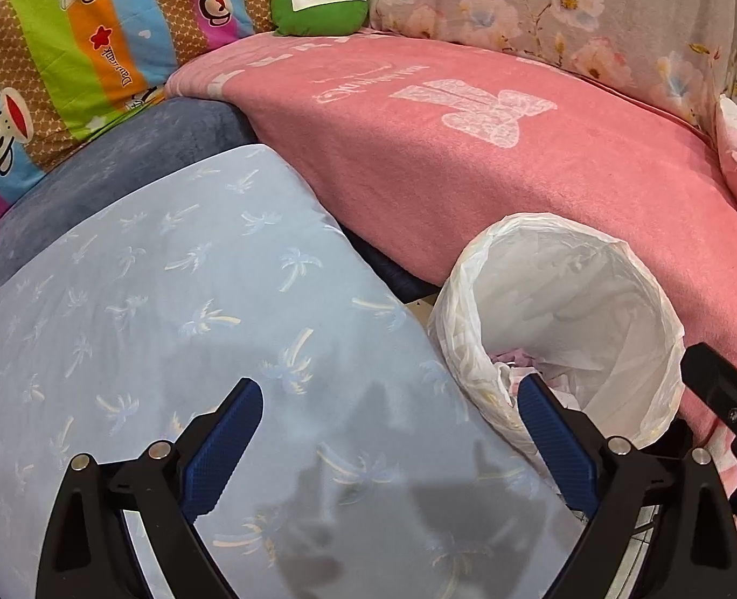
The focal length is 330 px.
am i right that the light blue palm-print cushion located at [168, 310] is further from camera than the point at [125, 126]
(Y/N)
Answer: N
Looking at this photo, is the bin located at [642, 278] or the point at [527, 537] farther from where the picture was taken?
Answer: the bin located at [642, 278]
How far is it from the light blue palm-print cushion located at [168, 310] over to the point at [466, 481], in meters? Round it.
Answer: 0.28 m
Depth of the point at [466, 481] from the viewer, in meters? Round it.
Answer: 0.18 m
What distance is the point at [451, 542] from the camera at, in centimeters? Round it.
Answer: 16 cm
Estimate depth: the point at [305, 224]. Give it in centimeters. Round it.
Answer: 32 cm
